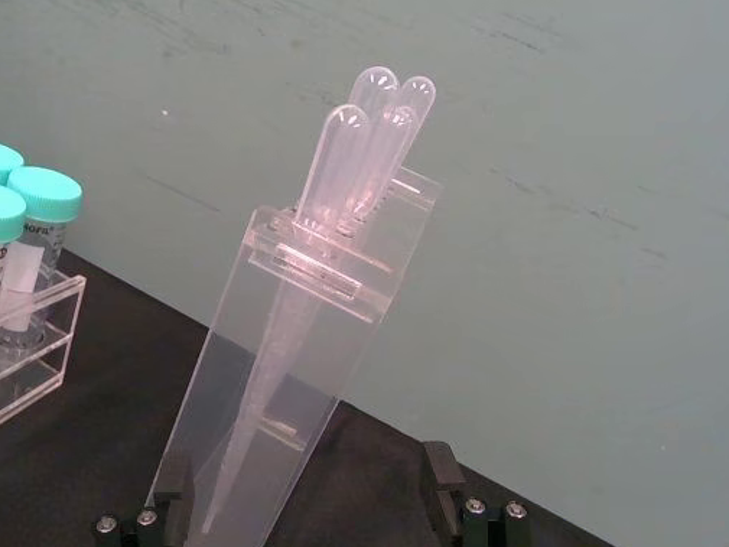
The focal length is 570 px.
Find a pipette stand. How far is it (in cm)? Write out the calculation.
Pixel: (306, 299)
Edge pixels: (204, 348), (335, 404)
Span in pixels = √((335 − 204)² + (404 − 348)²) = 142 px
True span ≈ 4.4 cm
Depth = focal length × true span ÷ span in pixels = 570 × 4.4 ÷ 142 = 17.7 cm
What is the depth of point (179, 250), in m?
0.745
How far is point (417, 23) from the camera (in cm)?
55.7
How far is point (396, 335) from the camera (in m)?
0.682
